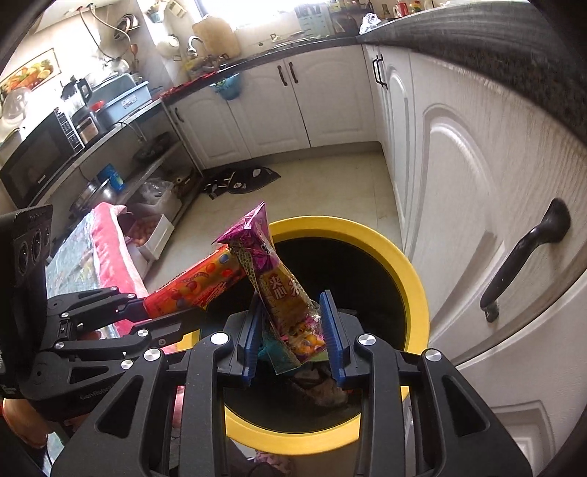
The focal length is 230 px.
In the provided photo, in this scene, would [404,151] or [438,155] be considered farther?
[404,151]

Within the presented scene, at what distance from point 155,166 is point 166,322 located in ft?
4.520

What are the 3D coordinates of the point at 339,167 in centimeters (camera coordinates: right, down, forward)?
(27.5, -42.3, 124.7)

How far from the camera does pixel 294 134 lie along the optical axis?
1254 millimetres

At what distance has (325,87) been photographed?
0.983m

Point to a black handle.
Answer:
(520, 257)

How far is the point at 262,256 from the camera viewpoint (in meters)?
0.100

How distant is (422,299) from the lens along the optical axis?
176 mm

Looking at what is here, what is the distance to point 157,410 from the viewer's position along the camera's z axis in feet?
0.142

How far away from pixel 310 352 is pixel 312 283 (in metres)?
0.237

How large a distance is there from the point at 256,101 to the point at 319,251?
1.170 meters

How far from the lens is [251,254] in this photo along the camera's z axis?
0.099m

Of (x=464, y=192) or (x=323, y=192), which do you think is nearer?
(x=464, y=192)

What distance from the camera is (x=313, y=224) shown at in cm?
28.2

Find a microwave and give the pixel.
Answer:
[33,157]

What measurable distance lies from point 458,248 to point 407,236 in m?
0.401

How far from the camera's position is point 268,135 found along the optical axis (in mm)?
1290

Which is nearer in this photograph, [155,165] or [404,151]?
[404,151]

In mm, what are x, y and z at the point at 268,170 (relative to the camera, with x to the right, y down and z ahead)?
(-153, -457, 1428)
